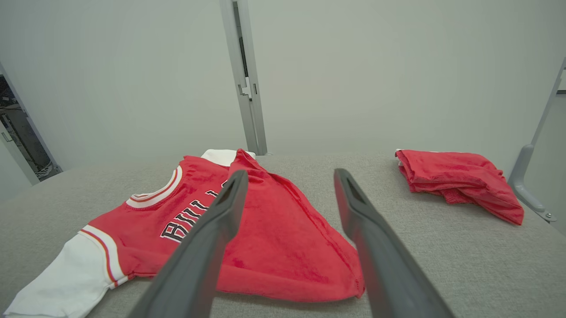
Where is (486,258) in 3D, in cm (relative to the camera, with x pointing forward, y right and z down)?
(23.8, 23.1, 11.4)

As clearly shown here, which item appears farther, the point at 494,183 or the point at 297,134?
the point at 297,134

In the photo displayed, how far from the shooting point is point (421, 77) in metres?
0.68

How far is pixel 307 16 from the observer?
2.089 feet

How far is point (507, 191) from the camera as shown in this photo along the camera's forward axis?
0.29 m

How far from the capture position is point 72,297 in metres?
0.24

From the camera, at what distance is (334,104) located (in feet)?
2.44

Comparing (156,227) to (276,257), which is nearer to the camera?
(276,257)

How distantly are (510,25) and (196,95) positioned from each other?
0.99m

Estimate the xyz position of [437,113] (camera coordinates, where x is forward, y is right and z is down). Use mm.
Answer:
(716, 516, -150)

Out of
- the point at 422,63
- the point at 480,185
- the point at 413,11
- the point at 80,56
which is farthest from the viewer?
the point at 80,56

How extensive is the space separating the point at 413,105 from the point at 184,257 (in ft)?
2.70

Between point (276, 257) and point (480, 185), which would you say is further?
point (480, 185)

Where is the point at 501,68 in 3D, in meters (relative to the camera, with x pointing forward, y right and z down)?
(0.634, 0.665, -0.275)

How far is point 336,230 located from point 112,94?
964 mm

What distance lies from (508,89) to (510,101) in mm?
43

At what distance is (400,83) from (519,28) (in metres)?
0.35

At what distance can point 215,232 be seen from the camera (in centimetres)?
7.5

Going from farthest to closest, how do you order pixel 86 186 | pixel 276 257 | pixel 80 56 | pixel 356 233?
pixel 80 56 > pixel 86 186 > pixel 276 257 > pixel 356 233

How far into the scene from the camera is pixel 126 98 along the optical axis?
82.3 centimetres

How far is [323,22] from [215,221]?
0.72 meters

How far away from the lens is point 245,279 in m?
0.22

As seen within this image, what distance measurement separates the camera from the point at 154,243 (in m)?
0.29
